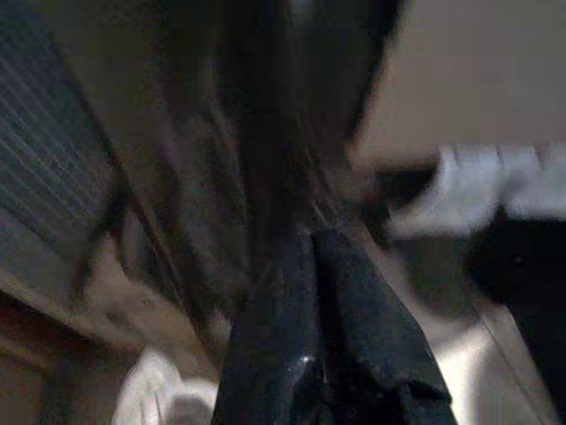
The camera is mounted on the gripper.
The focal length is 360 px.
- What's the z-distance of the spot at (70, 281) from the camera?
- Around 48.6 cm
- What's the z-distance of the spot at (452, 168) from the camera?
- Around 21.8 cm
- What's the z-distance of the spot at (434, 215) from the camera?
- Around 24.3 cm
